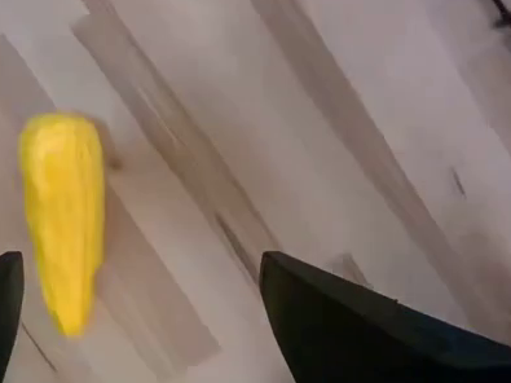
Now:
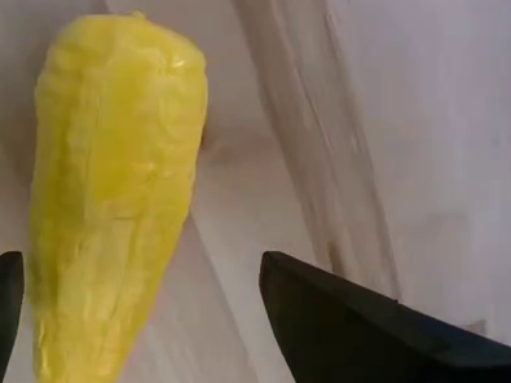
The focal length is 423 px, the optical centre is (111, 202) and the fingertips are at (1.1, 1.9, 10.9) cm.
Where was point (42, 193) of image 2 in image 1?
[28, 210]
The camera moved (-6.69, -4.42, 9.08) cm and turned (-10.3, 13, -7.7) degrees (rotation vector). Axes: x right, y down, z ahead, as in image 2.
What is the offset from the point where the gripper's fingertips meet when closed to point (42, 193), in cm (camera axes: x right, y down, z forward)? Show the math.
In image 1: (28, 210)
Lens distortion: small
Without the rotation = (28, 210) rotated by (10.3, -13, 7.7) degrees = (-75, 112)
Shift in x = -75 - 42 = -117 px
Pixels from centre = -75 - 111 = -186 px
Depth = (focal length * move right - pixels from centre * move ahead) / shift = (423 * (-6.69) - (-186) * 9.08) / (-117) = (-2829.87 - (-1688.88)) / (-117) = -1140.99 / (-117) = 9.8 cm
Right of the camera = (x - centre x) * depth / focal length = (42 - 111) * 9.8 / 423 = -1.6 cm
Down from the camera = (y - centre y) * depth / focal length = (193 - 202) * 9.8 / 423 = -0.2 cm
From the fingertips = (right, down, depth) - fingertips = (-1.6, -0.2, 9.8) - (1.1, 1.9, 10.9) = (-2.7, -2.1, -1.1) cm
Between the fingers? no
